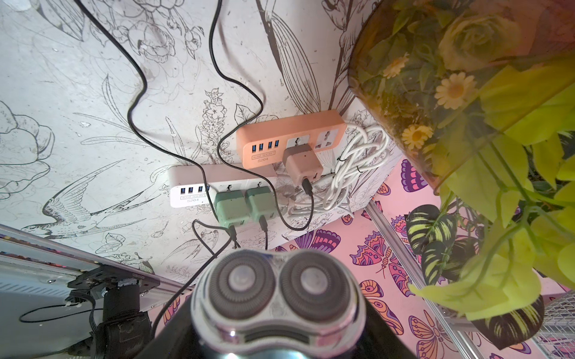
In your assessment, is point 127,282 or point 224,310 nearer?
point 224,310

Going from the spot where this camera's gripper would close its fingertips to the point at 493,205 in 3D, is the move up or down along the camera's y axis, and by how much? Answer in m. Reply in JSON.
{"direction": "up", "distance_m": 0.030}

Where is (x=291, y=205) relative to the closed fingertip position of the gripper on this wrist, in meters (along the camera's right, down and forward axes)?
(0.028, 0.010, 0.347)

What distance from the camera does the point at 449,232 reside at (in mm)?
239

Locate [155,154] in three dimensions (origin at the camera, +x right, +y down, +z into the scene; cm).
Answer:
(-14.8, -2.4, 24.3)

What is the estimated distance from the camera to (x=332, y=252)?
30.00 inches

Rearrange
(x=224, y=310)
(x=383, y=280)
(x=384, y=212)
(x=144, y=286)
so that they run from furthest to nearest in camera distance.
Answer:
(x=384, y=212) → (x=383, y=280) → (x=144, y=286) → (x=224, y=310)

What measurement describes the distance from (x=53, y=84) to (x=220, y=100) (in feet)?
0.43

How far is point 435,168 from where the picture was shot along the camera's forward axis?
18.6cm

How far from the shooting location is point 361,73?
241mm

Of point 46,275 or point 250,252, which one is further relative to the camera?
point 46,275

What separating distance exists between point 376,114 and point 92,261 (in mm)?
508

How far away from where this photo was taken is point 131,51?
0.534ft

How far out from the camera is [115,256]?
373mm

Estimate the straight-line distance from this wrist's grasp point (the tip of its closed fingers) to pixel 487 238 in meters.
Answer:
0.14

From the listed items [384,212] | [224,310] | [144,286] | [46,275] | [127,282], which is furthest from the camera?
[384,212]

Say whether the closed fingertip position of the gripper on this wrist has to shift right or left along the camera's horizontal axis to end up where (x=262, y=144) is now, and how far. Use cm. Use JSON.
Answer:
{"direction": "left", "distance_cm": 2.1}

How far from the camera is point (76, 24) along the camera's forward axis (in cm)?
14.0

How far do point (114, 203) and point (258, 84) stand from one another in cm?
24.5

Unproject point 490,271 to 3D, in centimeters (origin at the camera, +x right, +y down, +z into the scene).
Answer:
(12.5, 5.2, 11.8)

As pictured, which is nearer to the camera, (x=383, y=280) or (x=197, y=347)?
(x=197, y=347)

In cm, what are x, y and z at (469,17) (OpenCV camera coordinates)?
(15.6, -12.1, 16.4)

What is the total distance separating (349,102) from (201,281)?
1.019 feet

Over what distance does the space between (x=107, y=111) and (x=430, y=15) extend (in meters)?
0.31

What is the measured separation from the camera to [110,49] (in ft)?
0.52

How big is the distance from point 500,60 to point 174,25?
246 mm

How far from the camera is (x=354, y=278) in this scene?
0.07m
